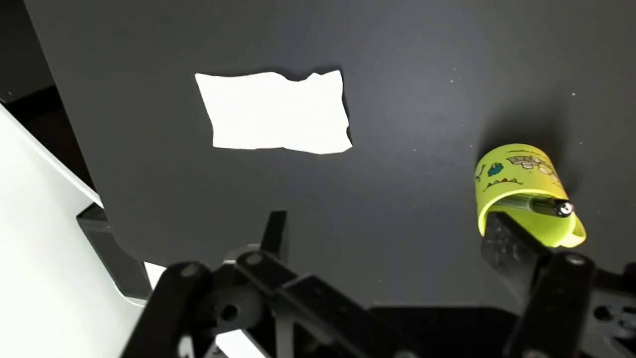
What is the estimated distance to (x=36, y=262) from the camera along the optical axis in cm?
121.5

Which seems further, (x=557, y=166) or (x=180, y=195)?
(x=180, y=195)

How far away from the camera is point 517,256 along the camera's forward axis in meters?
0.133

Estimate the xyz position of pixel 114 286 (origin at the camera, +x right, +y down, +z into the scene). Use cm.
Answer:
(-87.8, 44.8, 155.2)

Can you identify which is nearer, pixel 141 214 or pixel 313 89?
pixel 313 89

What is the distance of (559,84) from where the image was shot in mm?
380

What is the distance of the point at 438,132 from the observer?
44.5 cm

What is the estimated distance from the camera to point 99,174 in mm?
665

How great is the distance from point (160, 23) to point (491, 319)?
50.4cm

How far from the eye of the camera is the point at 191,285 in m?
0.100

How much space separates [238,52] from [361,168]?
0.718ft

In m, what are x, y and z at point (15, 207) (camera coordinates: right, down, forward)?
(-0.937, 0.082, 1.121)

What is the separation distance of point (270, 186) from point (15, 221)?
1.041m

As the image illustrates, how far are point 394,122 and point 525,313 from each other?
387 millimetres

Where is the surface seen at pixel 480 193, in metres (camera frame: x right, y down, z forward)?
(0.177, 0.014, 0.404)

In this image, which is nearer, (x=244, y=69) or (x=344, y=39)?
(x=344, y=39)

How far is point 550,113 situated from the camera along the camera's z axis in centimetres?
39.8

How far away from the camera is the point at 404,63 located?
410mm

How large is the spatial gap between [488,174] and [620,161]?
0.147 metres

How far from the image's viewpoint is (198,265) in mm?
110

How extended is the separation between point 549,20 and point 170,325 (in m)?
0.414

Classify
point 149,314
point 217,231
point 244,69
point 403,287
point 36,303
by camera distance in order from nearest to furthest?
point 149,314 < point 244,69 < point 403,287 < point 217,231 < point 36,303

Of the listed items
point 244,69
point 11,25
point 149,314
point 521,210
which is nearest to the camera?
point 149,314
